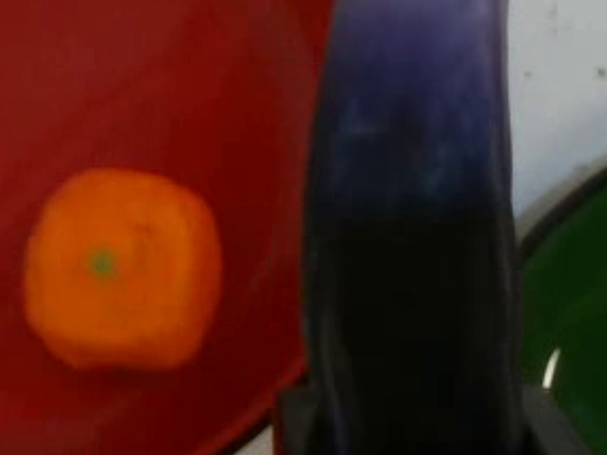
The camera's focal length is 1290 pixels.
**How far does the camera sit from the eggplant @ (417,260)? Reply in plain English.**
The eggplant @ (417,260) sits 15.2 centimetres from the camera.

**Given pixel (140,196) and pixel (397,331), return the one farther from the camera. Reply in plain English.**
Out of pixel (140,196) and pixel (397,331), the one further from the camera is pixel (140,196).

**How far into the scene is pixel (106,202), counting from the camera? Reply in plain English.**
The distance between the lens and pixel (106,202) is 37.5 centimetres.

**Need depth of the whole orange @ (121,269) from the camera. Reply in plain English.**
The camera's distance to the whole orange @ (121,269) comes out to 37.1 centimetres.

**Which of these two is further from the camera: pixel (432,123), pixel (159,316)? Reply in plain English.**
Looking at pixel (432,123) and pixel (159,316), the one further back is pixel (159,316).

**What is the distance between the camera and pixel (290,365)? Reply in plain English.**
Pixel (290,365) lies at roughly 38.6 centimetres from the camera.

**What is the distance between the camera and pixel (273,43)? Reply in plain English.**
Pixel (273,43) has a depth from the camera of 42.6 centimetres.

